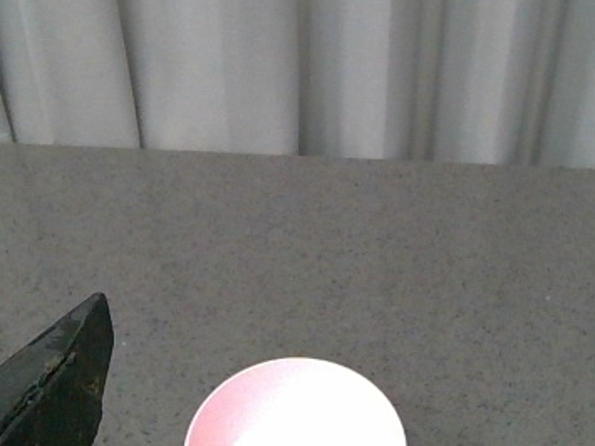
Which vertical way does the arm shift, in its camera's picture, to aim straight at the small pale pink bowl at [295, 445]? down
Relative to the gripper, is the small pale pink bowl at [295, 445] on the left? yes
